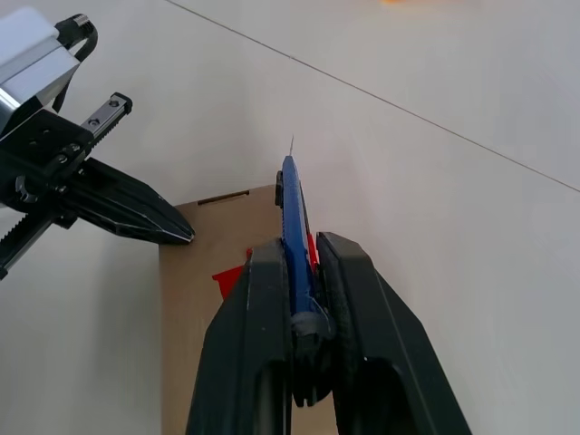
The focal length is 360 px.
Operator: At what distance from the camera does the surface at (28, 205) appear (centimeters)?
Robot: 16.8 cm
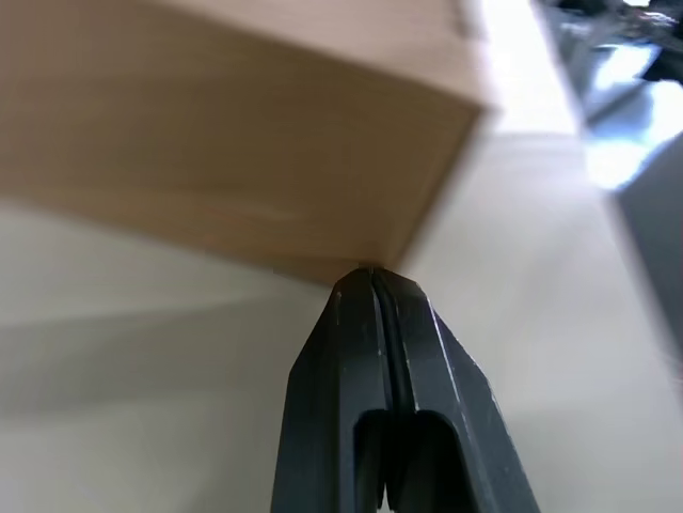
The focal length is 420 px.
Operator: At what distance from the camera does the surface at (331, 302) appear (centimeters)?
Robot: 7.5 cm
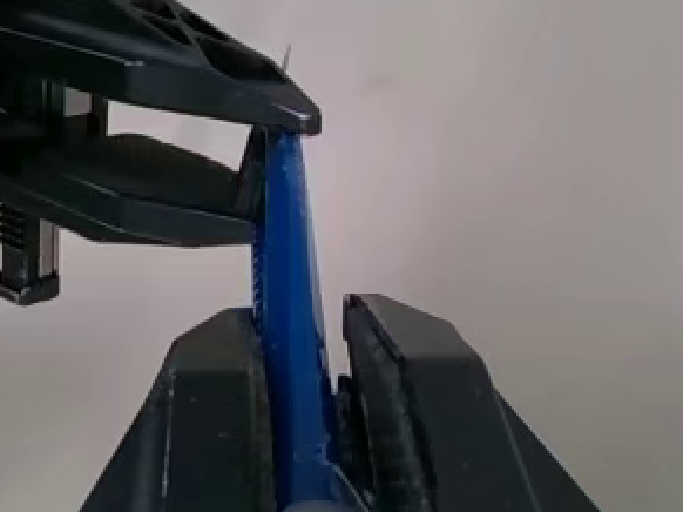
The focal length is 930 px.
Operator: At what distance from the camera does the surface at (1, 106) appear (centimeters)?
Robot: 16.7 cm
